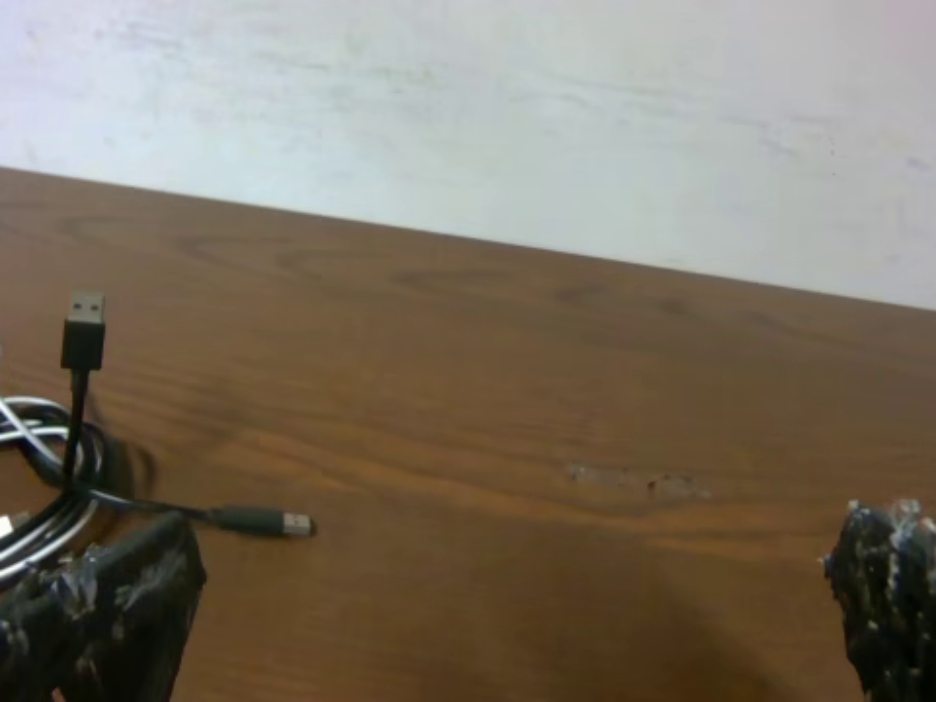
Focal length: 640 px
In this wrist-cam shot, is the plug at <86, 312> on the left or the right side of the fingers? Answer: Left, that's it.
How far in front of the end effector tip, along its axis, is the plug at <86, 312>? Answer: 17.3 cm in the pointing direction.
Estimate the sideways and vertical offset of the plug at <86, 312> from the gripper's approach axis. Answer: Move 17.6 cm to the left and 2.5 cm down.
